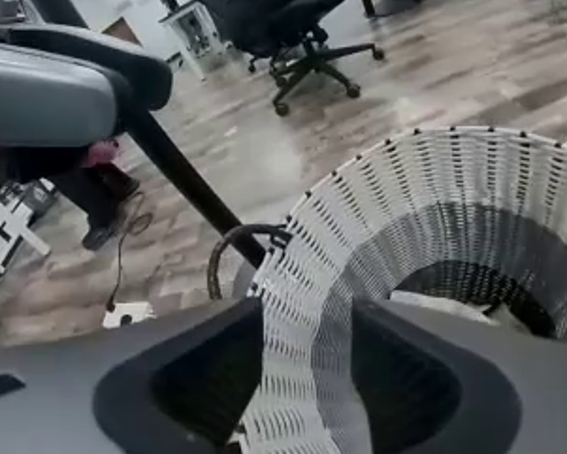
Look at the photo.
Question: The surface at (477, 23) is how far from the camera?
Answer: 107 centimetres

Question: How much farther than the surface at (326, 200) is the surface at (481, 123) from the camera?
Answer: 39 centimetres

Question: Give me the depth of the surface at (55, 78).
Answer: 6 centimetres

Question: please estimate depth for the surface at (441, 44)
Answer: 111 centimetres

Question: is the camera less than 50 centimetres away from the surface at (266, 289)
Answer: yes

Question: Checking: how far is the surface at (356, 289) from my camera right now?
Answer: 44 centimetres

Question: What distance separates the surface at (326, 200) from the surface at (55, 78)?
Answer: 31 centimetres

